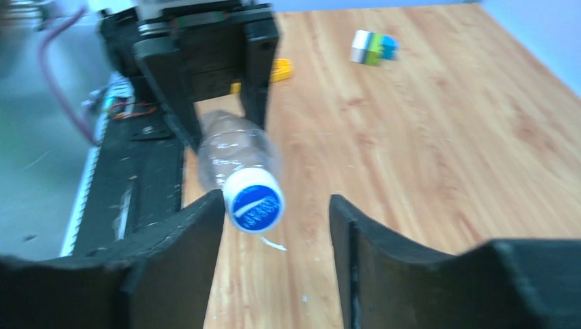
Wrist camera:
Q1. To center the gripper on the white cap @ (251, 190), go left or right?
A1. left

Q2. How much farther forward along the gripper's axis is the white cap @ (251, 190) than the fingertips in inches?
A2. 0.2

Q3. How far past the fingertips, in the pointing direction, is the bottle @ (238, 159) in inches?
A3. 1.5

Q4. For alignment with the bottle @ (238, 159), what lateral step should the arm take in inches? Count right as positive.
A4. -1.0

